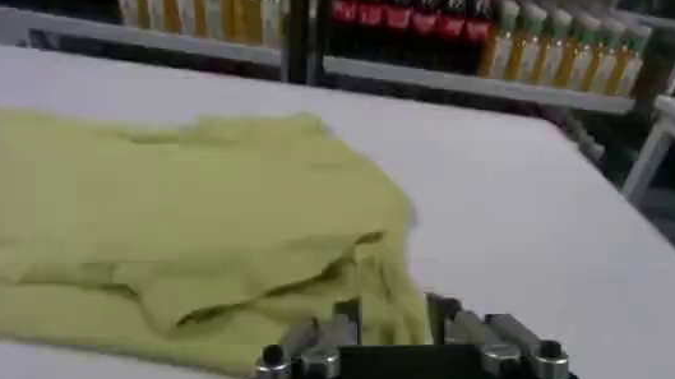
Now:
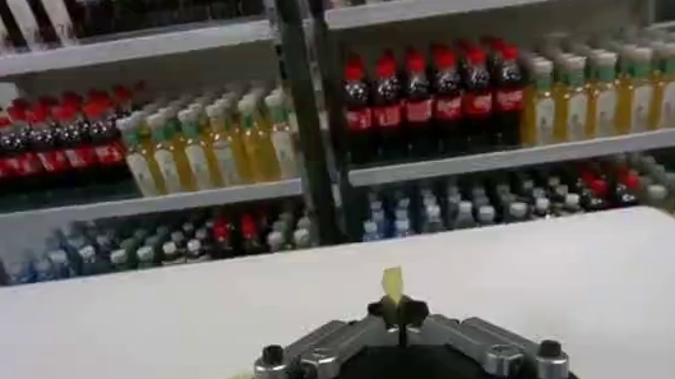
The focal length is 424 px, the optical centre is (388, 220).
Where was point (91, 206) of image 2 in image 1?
[64, 19]
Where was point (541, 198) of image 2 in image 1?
hidden
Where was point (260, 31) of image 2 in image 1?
out of view
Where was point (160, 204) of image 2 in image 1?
[137, 38]
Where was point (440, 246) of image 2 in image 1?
[387, 105]
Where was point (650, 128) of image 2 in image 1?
[582, 90]
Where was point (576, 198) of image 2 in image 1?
hidden
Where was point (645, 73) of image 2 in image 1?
[589, 40]
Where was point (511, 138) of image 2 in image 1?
[469, 65]
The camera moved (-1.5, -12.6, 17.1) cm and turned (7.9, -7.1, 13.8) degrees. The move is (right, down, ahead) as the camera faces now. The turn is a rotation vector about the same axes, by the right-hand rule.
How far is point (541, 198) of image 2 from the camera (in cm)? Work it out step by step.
Same point in image 1: hidden, so can't triangulate
Depth by eye: about 106.8 cm
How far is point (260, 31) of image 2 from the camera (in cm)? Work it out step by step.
Same point in image 1: out of view, so can't triangulate
Depth by eye: about 90.6 cm
